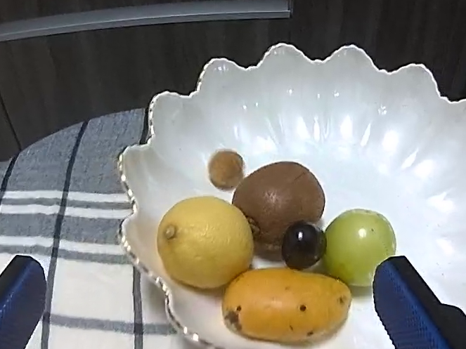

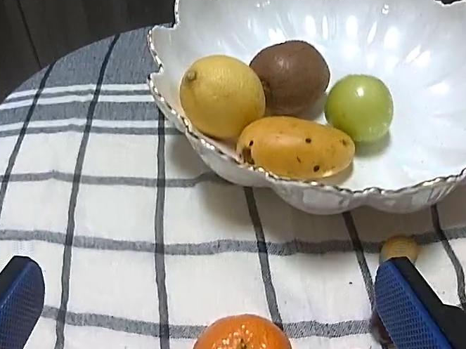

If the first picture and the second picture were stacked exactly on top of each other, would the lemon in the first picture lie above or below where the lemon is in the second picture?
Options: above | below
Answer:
below
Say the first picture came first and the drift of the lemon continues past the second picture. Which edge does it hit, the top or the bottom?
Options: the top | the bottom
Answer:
the top
